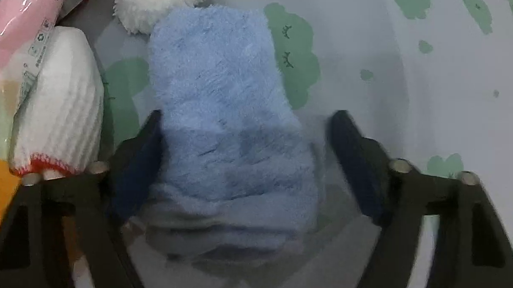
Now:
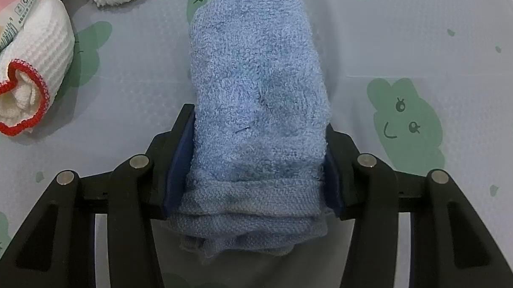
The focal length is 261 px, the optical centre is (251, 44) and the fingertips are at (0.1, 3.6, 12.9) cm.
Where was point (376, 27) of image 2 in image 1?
[438, 89]
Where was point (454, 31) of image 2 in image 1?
[498, 91]
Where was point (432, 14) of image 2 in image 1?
[483, 71]
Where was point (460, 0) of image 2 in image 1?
[505, 52]
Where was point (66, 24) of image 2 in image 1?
[91, 72]
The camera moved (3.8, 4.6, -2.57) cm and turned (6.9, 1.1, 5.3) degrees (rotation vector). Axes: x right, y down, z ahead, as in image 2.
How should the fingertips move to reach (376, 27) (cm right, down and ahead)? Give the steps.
In image 1: (438, 89)
Lens distortion: too large to triangulate
Estimated depth ≈ 16.0 cm
Right of the camera ≈ 8.3 cm
Down from the camera ≈ -1.1 cm
Offset = (right, down, depth) - fingertips = (8.3, -1.1, 16.0) - (0.1, 3.6, 12.9) = (8.2, -4.7, 3.1) cm
If I closed now, would that point be between the fingertips? no
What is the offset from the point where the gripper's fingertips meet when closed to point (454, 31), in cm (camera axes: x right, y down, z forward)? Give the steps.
In image 1: (498, 91)
Lens distortion: too large to triangulate
Estimated depth ≈ 15.8 cm
Right of the camera ≈ 15.8 cm
Down from the camera ≈ -1.0 cm
Offset = (right, down, depth) - fingertips = (15.8, -1.0, 15.8) - (0.1, 3.6, 12.9) = (15.7, -4.6, 2.9) cm
If I closed now, would that point be between the fingertips? no
